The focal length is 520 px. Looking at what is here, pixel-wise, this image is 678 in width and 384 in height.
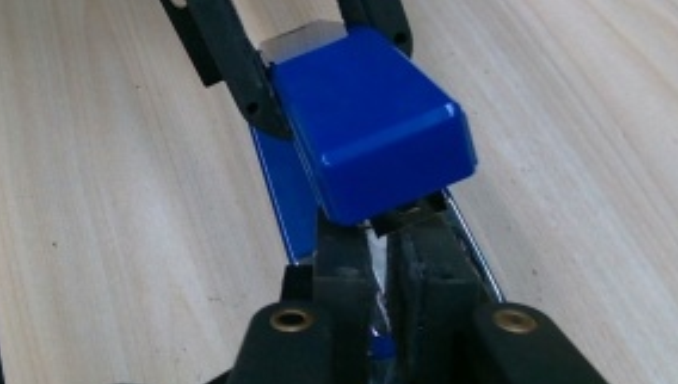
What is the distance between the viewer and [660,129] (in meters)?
0.179

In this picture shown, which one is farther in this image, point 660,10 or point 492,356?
point 660,10

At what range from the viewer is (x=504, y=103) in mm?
189

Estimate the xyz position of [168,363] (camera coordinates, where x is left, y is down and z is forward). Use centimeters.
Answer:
(5.6, 5.7, 16.7)

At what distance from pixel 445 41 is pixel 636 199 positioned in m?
0.088

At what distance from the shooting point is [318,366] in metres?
0.060

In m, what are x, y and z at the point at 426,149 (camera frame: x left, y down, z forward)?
(-0.012, -0.006, 0.072)

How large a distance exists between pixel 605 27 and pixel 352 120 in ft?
0.535

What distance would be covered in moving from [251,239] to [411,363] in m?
0.110

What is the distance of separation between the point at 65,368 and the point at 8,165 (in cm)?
8.7

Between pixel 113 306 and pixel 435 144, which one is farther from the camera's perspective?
pixel 113 306

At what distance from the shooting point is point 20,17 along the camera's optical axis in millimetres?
231

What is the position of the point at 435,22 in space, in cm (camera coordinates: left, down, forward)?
(-3.8, -6.6, 20.6)

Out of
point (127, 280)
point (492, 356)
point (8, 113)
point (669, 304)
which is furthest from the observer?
point (8, 113)

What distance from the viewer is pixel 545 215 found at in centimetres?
17.2

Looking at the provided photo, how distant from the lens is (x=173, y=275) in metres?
0.178

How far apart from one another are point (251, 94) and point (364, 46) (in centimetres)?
3.7

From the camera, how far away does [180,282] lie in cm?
17.7

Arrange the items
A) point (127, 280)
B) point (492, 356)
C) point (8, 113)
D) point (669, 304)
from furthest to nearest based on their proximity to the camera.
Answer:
point (8, 113) > point (127, 280) > point (669, 304) > point (492, 356)

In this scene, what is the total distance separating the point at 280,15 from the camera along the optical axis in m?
0.215

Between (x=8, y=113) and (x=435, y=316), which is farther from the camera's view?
(x=8, y=113)

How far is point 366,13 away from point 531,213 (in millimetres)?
93

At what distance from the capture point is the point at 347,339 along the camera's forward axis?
7.5 cm
